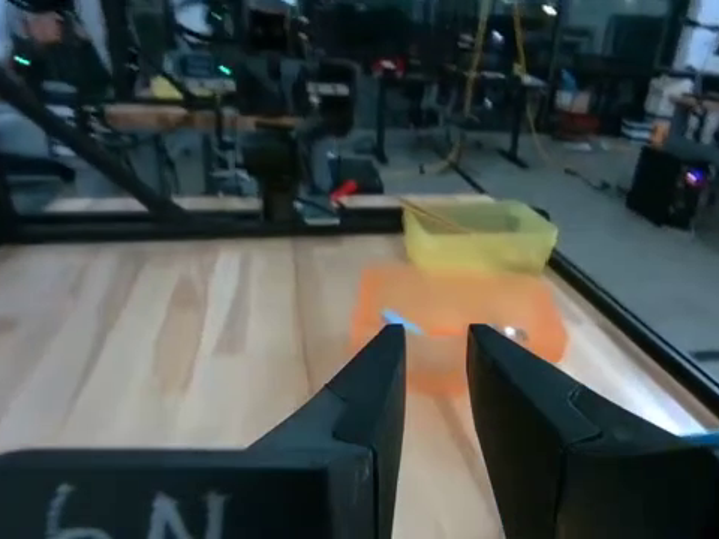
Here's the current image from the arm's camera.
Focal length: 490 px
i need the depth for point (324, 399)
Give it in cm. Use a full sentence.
From the lens, point (324, 399) is about 7.1 centimeters away.
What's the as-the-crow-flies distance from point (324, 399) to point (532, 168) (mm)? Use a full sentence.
The straight-line distance between point (324, 399) and point (532, 168) is 4841 millimeters.
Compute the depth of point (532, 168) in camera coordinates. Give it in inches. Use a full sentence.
The range from the camera to point (532, 168) is 177.6 inches.
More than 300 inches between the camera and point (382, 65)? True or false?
False
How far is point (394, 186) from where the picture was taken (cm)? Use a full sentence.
Seen from the camera, point (394, 186) lies at a depth of 372.6 centimeters.
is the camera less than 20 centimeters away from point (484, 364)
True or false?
True
